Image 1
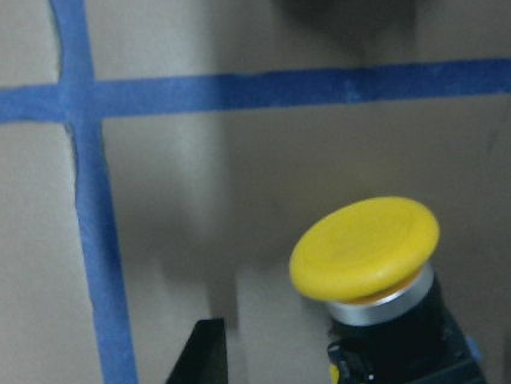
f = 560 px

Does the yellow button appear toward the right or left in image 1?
right
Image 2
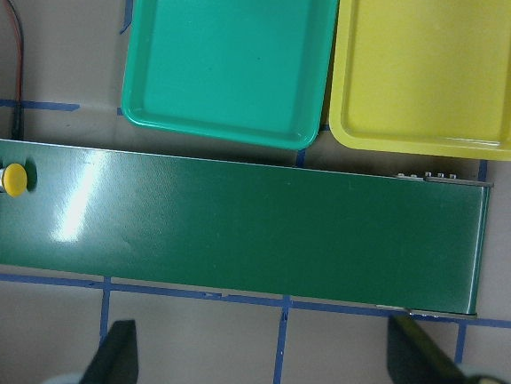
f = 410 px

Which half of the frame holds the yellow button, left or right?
left
